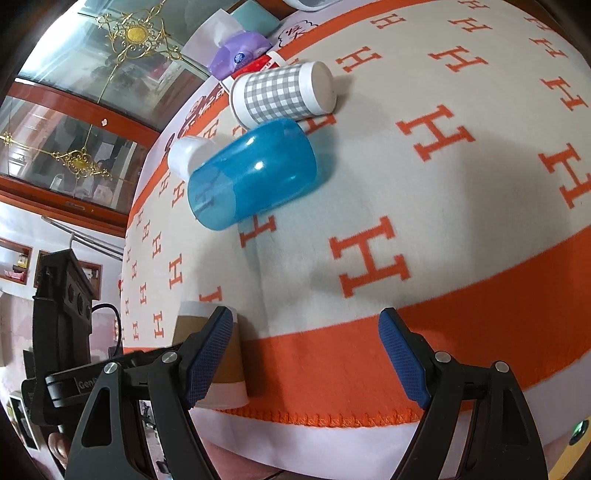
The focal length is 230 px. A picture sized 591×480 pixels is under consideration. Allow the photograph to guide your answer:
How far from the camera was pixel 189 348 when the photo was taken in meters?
0.079

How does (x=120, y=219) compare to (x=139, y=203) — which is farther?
(x=120, y=219)

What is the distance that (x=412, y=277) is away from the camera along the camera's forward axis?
0.128m

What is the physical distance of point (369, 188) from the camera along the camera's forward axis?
155 mm

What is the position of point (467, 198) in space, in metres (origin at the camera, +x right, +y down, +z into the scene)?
(0.103, -0.035, 0.114)

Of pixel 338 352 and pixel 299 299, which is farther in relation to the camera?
pixel 299 299

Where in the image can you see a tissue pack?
(240,51)

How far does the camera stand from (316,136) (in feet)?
0.637

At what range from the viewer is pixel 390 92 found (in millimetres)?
157

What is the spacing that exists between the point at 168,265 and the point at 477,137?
412 millimetres

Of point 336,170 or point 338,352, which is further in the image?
point 336,170

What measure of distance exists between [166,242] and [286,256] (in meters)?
0.274

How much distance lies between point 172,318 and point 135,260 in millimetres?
301

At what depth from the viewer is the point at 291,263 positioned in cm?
18.1

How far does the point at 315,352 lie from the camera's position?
0.154 m

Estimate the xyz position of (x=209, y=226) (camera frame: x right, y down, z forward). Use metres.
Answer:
(-0.089, -0.025, 0.196)

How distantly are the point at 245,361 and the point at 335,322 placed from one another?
0.328 feet

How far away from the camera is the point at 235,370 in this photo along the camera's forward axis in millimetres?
163
